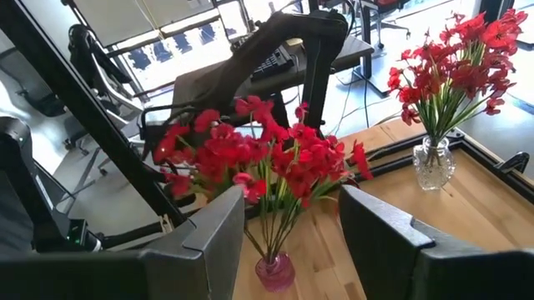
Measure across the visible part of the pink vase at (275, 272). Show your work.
True size ≈ 6.7 cm
Opposite edges: (260, 279), (293, 265)
Apparent size = √((293 - 260)² + (279 - 265)²) = 36 px
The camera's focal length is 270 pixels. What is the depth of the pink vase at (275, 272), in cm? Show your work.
Distance from the camera = focal length × true size / apparent size = 270 × 6.7 / 36 = 50.2 cm
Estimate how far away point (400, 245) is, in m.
0.066
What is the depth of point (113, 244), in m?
0.703
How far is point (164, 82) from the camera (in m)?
3.068
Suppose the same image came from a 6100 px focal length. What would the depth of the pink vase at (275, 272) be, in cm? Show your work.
Distance from the camera = focal length × true size / apparent size = 6100 × 6.7 / 36 = 1135.3 cm
